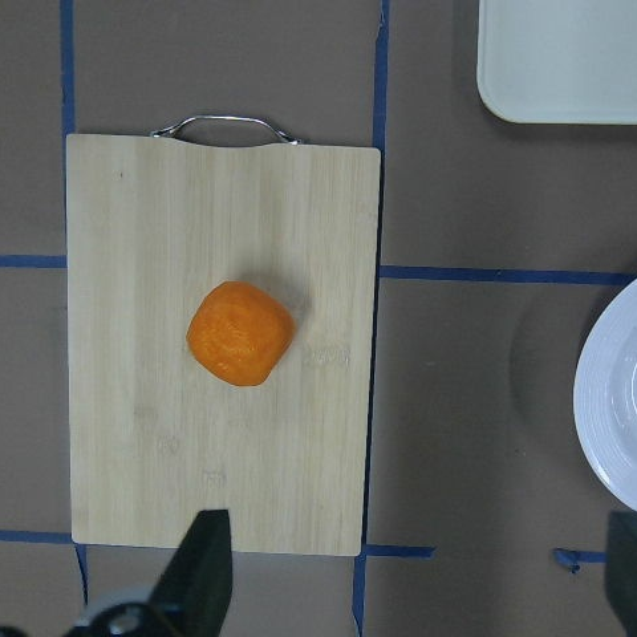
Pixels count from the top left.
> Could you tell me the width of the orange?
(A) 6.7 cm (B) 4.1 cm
(A) 6.7 cm
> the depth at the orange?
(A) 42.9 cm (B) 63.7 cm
(A) 42.9 cm
